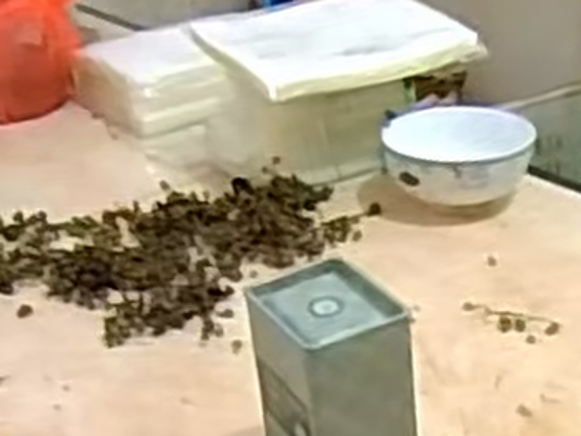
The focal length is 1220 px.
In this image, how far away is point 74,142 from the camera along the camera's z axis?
3.902ft

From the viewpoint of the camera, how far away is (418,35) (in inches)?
39.38

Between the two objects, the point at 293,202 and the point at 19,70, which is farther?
the point at 19,70

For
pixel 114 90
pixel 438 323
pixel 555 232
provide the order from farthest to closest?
pixel 114 90 → pixel 555 232 → pixel 438 323

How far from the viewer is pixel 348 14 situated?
3.574ft

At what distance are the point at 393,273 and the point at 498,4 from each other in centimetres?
101.3

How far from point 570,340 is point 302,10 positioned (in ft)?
1.451

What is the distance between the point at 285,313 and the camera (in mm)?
618

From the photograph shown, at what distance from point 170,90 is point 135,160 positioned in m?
0.128

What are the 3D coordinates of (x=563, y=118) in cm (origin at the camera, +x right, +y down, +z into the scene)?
(38.0, -13.7, 173.5)

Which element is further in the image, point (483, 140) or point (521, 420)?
point (483, 140)

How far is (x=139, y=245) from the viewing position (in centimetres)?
94.7

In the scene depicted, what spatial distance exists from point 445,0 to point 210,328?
3.756ft

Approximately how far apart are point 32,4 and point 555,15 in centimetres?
82.1

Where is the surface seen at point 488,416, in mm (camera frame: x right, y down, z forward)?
(118, 119, 729)

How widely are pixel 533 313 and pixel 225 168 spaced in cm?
34.6

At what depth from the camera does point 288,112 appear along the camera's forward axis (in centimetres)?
101.1

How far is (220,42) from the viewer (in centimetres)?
105.7

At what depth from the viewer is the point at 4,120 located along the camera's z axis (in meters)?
1.246

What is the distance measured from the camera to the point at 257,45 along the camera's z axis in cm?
105.5

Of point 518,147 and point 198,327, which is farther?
point 518,147

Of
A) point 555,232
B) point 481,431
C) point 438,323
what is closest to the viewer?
point 481,431

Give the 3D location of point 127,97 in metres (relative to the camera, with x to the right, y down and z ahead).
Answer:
(-0.160, -0.119, 1.194)
